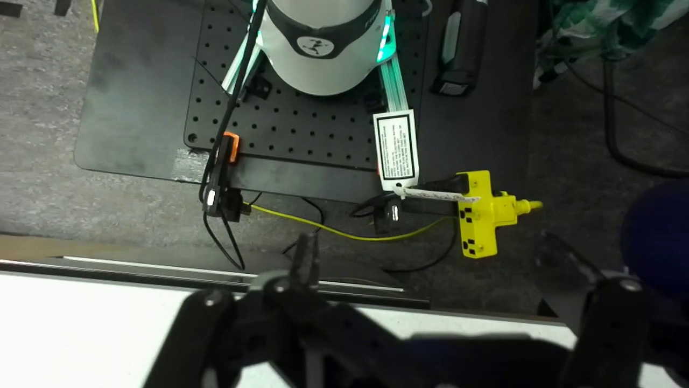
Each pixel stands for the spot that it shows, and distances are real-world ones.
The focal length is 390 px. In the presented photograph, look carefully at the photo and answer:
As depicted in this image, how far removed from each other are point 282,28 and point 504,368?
0.367m

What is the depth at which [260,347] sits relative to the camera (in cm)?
11.6

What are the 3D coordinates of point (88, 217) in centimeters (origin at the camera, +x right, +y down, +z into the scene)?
(-85.7, 7.4, 131.4)

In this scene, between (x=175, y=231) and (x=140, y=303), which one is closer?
(x=140, y=303)

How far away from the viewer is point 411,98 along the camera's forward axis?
52.8 centimetres

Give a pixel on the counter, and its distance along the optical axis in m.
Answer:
[81,328], 0.473 m

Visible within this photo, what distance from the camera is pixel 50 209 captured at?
1.310 meters

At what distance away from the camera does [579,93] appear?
4.566 ft

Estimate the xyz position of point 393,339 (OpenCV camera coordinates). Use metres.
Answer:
(0.010, 0.032, 0.087)

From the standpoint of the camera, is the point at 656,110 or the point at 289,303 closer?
the point at 289,303

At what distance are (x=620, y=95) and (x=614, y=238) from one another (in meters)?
0.502

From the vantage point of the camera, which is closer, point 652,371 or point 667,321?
point 667,321

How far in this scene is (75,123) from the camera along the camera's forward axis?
133.5 cm

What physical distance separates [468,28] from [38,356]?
65.8 centimetres

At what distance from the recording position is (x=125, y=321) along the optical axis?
18.76 inches

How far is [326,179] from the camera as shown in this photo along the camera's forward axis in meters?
0.518

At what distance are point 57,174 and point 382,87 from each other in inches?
50.99

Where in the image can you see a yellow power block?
(482, 215)

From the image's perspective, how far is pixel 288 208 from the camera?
1352 mm
